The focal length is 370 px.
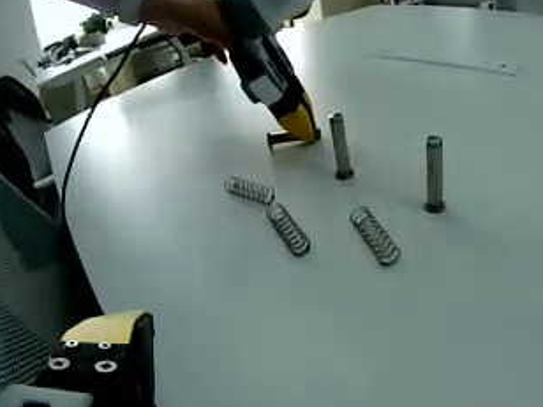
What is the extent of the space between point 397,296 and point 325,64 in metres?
0.50

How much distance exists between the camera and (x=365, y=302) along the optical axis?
21.5cm

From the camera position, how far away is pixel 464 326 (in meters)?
0.18

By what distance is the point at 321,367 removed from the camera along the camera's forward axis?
188 mm

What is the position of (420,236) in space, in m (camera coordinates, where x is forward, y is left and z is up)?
(0.245, -0.102, -0.025)

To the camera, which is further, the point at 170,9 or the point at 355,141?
the point at 355,141

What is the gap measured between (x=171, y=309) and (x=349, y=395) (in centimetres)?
13.1

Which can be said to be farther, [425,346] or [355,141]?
[355,141]

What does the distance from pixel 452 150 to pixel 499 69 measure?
260 mm

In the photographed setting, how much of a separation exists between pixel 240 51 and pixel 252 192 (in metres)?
0.13

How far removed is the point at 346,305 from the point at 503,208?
0.14 metres

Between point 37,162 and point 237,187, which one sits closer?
point 237,187

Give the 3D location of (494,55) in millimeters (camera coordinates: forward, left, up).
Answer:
(503, -365, 240)

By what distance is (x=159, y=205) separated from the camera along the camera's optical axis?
1.178 ft

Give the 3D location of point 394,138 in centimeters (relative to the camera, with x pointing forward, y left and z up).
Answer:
(36.1, -12.4, 6.5)

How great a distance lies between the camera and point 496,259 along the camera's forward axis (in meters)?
0.21

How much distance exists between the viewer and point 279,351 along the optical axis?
20.3 cm

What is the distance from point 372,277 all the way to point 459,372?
0.280 feet

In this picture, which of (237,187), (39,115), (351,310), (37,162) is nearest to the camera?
(351,310)

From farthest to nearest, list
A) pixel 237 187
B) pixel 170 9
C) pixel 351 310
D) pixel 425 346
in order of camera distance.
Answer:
pixel 237 187
pixel 170 9
pixel 351 310
pixel 425 346

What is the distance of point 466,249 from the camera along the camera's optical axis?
22.3 centimetres

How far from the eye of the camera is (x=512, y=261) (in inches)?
7.92

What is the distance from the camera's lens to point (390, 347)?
0.607 feet
